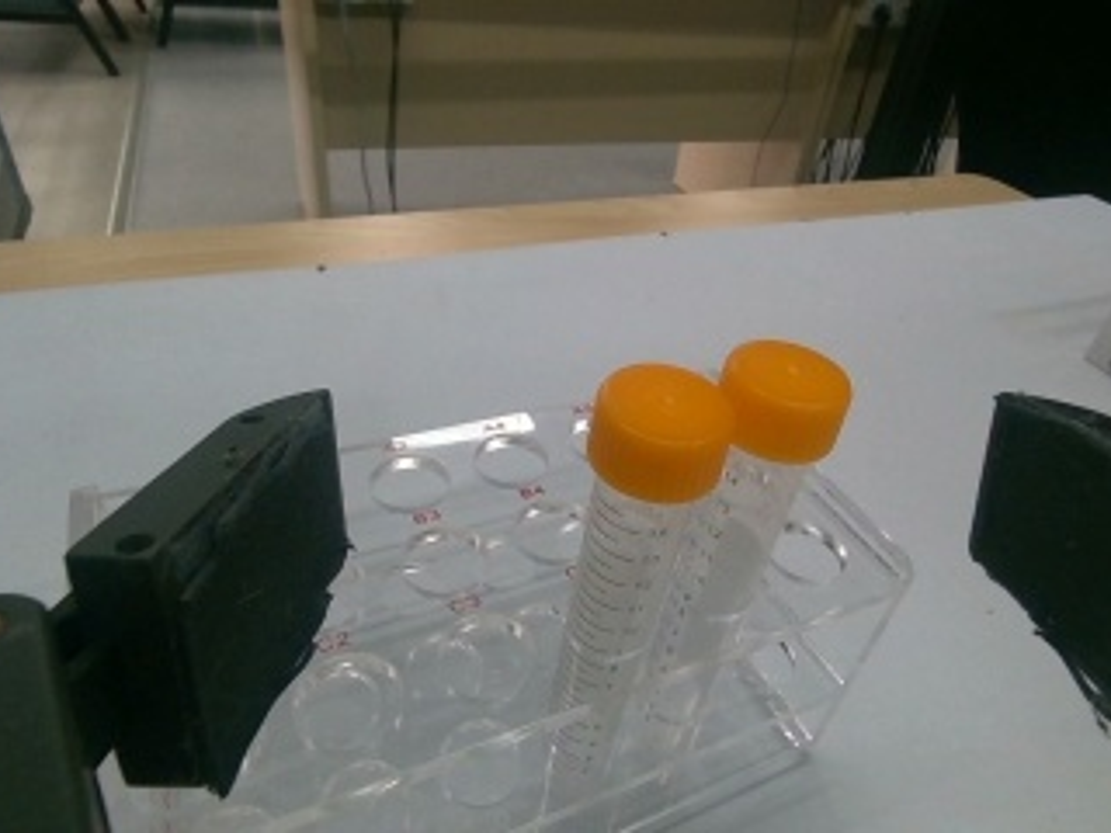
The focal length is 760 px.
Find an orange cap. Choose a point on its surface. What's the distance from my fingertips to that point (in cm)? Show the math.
Where the fingertips would meet: at (643, 465), depth ≈ 11.4 cm
Orange cap: at (664, 414), depth ≈ 10.9 cm
Forward = object depth - fingertip depth = 10.9 - 11.4 = -0.5 cm
Right of the fingertips ≈ 0.3 cm
Down from the fingertips ≈ -0.8 cm
Straight-line distance = sqrt(forward^2 + right^2 + down^2) = sqrt((-0.5)^2 + 0.3^2 + (-0.8)^2) = 1.0 cm
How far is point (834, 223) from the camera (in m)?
0.497
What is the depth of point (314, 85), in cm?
139.3
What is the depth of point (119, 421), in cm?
27.3
